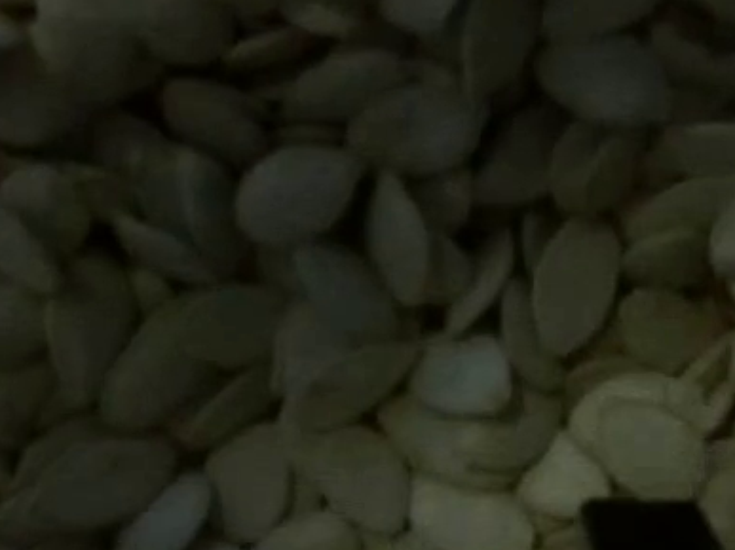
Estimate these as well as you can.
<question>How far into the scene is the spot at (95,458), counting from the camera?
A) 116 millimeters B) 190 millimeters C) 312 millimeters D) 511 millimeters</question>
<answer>B) 190 millimeters</answer>
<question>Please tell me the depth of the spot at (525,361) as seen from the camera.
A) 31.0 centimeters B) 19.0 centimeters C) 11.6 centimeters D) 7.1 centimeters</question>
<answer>B) 19.0 centimeters</answer>
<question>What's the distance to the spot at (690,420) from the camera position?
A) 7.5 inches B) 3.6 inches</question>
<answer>A) 7.5 inches</answer>
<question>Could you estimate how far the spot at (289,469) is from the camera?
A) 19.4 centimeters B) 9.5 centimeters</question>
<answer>A) 19.4 centimeters</answer>
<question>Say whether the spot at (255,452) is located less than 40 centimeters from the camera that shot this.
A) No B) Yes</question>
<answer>B) Yes</answer>
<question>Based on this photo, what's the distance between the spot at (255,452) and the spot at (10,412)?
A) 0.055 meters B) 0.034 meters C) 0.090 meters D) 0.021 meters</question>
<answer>B) 0.034 meters</answer>
